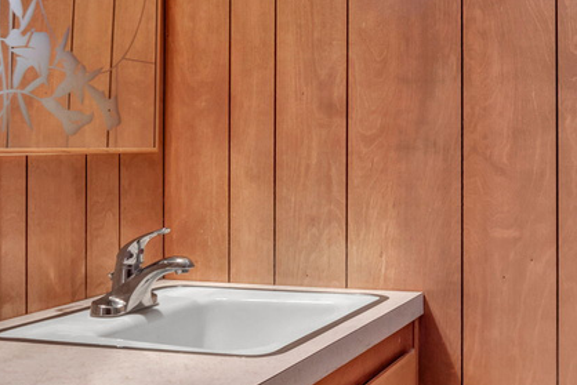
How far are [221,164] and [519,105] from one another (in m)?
0.67

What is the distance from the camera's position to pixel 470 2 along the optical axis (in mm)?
1610

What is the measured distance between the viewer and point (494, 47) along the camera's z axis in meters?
1.60

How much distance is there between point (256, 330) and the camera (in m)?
1.66

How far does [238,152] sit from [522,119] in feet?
2.07

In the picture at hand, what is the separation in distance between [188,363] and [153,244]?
77 centimetres

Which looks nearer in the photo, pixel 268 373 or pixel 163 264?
pixel 268 373

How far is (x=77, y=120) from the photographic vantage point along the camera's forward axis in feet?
5.28

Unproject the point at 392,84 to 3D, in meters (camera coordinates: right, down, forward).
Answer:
(0.22, -0.23, 1.68)

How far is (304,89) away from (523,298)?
639 mm

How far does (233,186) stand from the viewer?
1834 mm

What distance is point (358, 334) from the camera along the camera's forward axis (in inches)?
51.2

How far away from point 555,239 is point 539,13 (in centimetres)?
46

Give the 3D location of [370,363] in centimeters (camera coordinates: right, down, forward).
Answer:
(15, 30, 144)

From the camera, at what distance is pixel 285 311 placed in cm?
166

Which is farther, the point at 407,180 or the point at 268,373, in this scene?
the point at 407,180

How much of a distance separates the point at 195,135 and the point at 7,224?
492mm

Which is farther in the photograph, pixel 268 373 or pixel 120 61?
pixel 120 61

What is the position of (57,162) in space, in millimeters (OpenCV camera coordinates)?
(-434, -61, 1621)

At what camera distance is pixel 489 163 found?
1.62 metres

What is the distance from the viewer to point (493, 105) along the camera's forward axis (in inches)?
63.2
